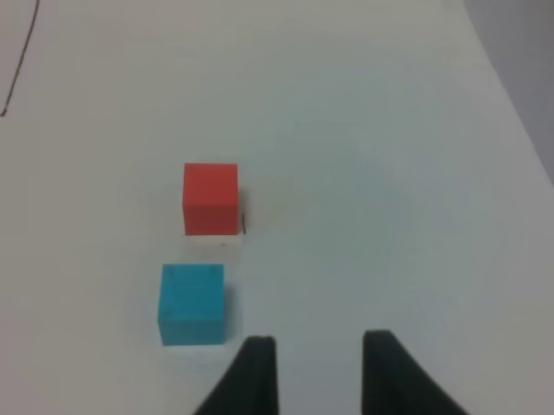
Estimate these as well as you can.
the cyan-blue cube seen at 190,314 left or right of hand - left
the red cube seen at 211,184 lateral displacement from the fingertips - 6 centimetres to the left
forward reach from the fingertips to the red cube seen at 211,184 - 30 centimetres
